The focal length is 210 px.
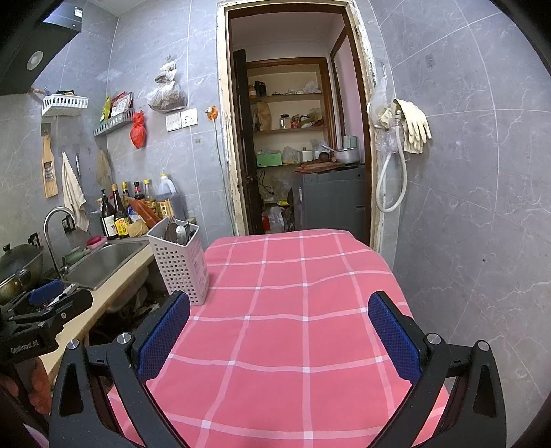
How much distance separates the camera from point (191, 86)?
797mm

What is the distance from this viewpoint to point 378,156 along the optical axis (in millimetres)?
910

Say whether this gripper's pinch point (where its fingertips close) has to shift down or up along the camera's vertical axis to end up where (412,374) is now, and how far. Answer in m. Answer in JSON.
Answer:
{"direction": "down", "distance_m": 0.018}

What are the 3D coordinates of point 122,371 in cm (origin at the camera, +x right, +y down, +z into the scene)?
(-5.3, 4.7, 4.6)

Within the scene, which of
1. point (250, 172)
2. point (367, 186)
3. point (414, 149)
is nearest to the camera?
point (414, 149)

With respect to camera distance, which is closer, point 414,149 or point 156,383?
point 156,383

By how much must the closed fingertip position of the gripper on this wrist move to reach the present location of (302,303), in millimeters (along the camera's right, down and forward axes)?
(48, 96, 253)

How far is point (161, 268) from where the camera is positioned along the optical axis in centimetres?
36.9

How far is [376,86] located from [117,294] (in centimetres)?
132.1

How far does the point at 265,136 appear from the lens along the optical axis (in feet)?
7.088

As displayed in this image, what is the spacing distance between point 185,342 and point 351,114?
1.919m

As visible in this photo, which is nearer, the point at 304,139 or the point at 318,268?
the point at 318,268

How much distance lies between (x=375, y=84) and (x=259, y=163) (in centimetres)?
144.7

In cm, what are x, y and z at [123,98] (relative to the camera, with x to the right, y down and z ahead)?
(-82.5, -72.4, 74.2)

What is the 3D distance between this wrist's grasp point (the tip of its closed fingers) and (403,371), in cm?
8.7

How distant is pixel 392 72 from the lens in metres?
0.716

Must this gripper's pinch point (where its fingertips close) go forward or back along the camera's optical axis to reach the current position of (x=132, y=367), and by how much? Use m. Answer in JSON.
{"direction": "back", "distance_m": 0.080}

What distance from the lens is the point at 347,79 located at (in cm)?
138.1

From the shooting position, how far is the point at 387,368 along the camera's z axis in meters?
0.215

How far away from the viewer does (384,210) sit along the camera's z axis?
909mm

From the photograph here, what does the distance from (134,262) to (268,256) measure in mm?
462

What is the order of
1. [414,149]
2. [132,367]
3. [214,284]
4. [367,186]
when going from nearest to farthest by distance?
[132,367]
[214,284]
[414,149]
[367,186]

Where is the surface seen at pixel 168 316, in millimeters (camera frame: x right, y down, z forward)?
(-50, 39, 84)

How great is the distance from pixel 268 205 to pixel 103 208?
5.390 feet

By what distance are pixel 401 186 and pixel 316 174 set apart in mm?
557

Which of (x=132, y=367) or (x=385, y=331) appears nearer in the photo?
(x=132, y=367)

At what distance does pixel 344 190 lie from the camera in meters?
1.352
